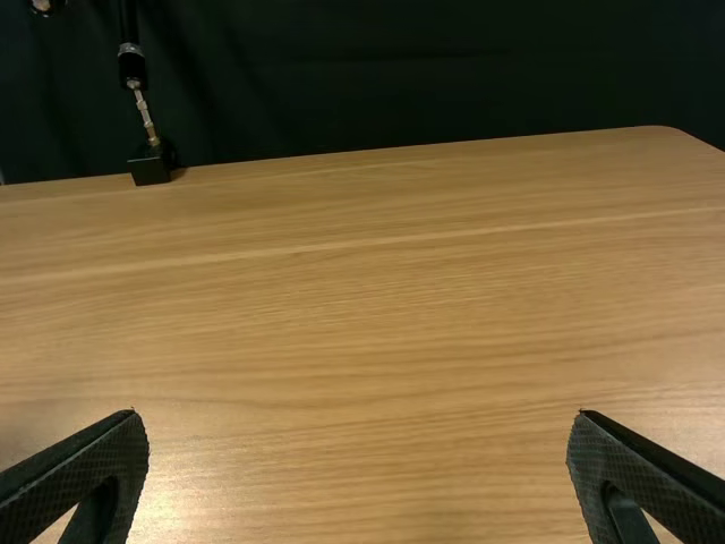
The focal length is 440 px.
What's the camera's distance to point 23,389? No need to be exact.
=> 30 centimeters
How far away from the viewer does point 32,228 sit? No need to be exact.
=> 49 centimeters
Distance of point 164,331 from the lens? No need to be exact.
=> 34 centimeters
